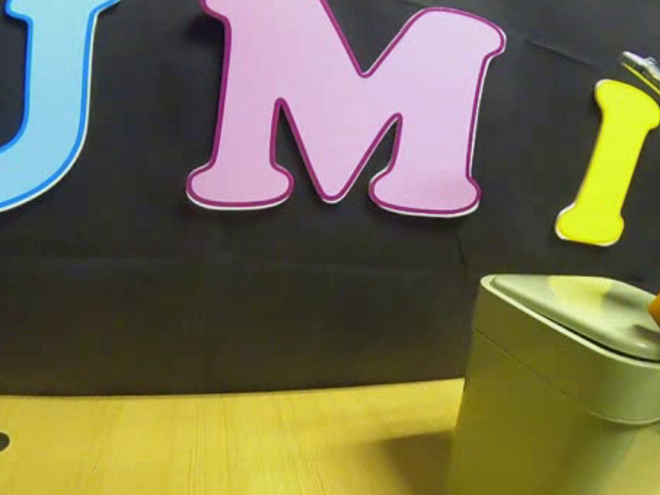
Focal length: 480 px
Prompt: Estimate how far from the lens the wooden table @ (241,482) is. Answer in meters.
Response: 0.424 m

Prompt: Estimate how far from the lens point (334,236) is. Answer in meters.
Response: 0.541 m

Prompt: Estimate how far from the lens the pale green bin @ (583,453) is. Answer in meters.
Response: 0.246 m

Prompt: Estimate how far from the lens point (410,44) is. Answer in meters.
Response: 0.491 m

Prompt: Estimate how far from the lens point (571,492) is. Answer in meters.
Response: 0.253 m

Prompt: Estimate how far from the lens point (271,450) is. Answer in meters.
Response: 0.488 m

